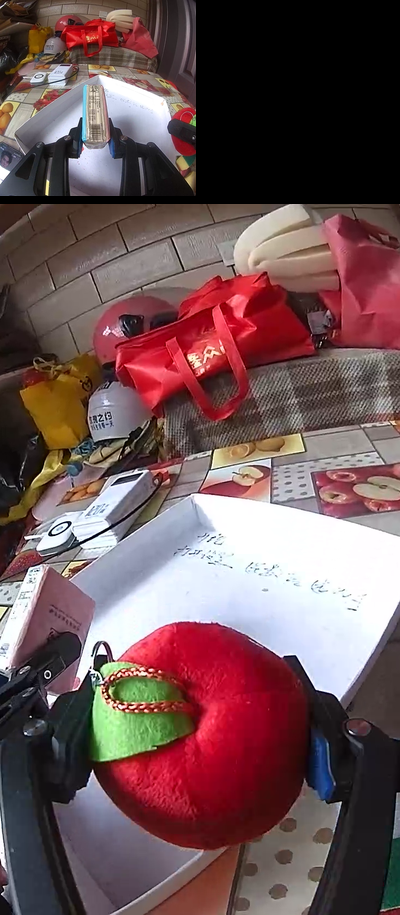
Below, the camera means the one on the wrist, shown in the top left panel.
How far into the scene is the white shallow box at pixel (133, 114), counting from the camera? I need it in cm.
23.0 centimetres
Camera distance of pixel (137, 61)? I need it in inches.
25.3 inches
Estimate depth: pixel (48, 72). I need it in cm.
38.6 centimetres
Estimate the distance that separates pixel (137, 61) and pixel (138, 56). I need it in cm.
4.5 centimetres
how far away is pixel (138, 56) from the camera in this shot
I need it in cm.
61.9 centimetres
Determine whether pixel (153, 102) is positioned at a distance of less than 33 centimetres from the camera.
yep
